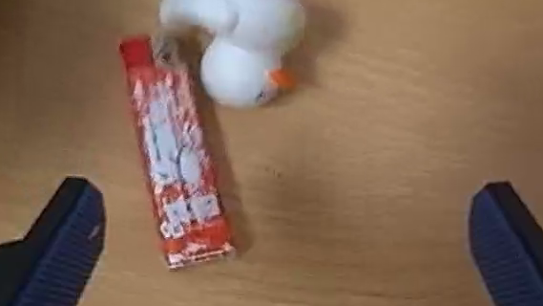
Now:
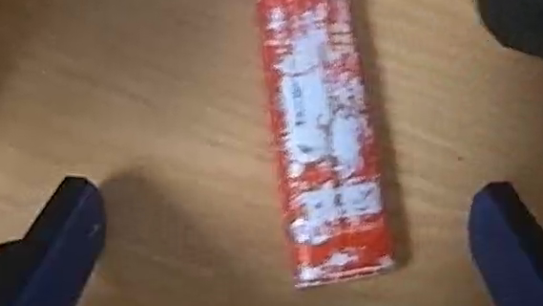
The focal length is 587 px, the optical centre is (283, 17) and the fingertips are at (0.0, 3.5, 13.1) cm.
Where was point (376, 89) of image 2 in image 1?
[213, 131]
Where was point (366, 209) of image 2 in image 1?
[209, 213]
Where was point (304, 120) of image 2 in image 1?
[161, 156]
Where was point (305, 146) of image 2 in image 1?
[163, 173]
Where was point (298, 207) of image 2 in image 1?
[162, 214]
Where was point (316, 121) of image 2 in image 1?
[168, 156]
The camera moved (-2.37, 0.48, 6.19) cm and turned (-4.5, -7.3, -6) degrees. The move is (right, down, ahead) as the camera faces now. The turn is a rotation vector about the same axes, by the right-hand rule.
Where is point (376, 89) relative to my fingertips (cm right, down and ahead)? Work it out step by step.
In image 1: (213, 131)
Lens distortion: small
Corrected for the turn = (213, 131) rotated by (4.5, 7.3, 6) degrees = (279, 79)
Shift in x = 279 - 376 = -97 px
Pixels from centre = 279 - 283 = -4 px
Depth = (focal length * move right - pixels from centre * move ahead) / shift = (587 * (-2.37) - (-4) * 6.19) / (-97) = (-1391.19 - (-24.76)) / (-97) = -1366.43 / (-97) = 14.1 cm
Right of the camera = (x - centre x) * depth / focal length = (376 - 283) * 14.1 / 587 = 2.2 cm
Down from the camera = (y - centre y) * depth / focal length = (89 - 17) * 14.1 / 587 = 1.7 cm
Offset = (right, down, depth) - fingertips = (2.2, 1.7, 14.1) - (0.0, 3.5, 13.1) = (2.2, -1.8, 1.0) cm
Would the fingertips close on that exact spot? maybe
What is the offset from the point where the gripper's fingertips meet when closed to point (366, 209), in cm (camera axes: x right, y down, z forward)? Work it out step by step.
In image 1: (209, 213)
Lens distortion: too large to triangulate
Depth ≈ 11.9 cm
Right of the camera ≈ 1.8 cm
Down from the camera ≈ 4.1 cm
Offset = (right, down, depth) - fingertips = (1.8, 4.1, 11.9) - (0.0, 3.5, 13.1) = (1.8, 0.6, -1.2) cm
Would the fingertips close on that exact spot? yes
